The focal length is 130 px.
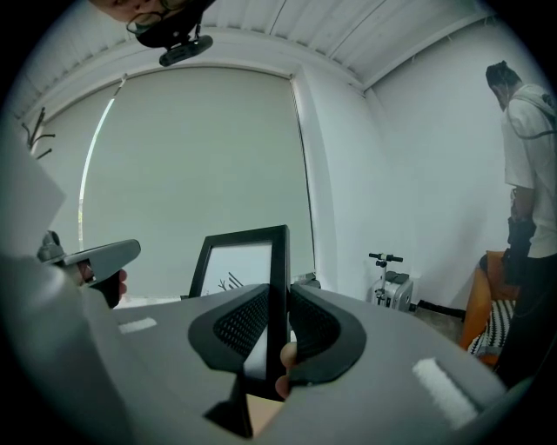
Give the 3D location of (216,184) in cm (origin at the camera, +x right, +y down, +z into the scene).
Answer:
(-37.8, -21.6, 71.8)

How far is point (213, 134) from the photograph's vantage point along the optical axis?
2.334ft

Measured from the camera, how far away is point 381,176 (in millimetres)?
1006

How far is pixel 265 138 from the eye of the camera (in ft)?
2.742

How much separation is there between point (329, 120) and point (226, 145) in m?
0.757

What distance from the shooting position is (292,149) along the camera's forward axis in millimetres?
908

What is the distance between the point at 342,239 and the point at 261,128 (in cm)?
94.9

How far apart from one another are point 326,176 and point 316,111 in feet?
1.675

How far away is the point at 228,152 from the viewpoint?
0.745 m

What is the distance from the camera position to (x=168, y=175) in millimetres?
615

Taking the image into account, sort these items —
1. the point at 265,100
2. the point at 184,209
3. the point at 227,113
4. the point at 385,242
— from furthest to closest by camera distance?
the point at 385,242 → the point at 265,100 → the point at 227,113 → the point at 184,209

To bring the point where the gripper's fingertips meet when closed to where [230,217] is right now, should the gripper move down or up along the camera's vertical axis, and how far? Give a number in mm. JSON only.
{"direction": "up", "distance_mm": 73}

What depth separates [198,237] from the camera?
2.200 feet

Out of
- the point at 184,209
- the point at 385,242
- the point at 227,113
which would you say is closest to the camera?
the point at 184,209

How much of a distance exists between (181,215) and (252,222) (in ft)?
1.383

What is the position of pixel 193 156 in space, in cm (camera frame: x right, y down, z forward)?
(-52.8, -39.4, 66.9)

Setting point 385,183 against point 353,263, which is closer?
point 353,263

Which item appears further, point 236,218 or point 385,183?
point 385,183

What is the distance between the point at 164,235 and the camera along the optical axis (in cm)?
59.9

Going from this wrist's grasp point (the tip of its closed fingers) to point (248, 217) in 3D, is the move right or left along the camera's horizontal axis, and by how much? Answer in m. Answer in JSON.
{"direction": "left", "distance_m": 0.184}

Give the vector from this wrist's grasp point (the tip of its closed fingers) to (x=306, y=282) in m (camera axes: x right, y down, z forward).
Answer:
(0.178, 0.344, 0.678)

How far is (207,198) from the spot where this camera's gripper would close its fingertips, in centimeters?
74.4

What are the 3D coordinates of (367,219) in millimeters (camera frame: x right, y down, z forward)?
(659, -12, 879)

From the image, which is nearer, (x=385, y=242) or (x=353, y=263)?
(x=353, y=263)

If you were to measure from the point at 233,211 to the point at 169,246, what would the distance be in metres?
0.431

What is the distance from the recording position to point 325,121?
2.553 feet

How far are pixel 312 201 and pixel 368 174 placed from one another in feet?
1.797
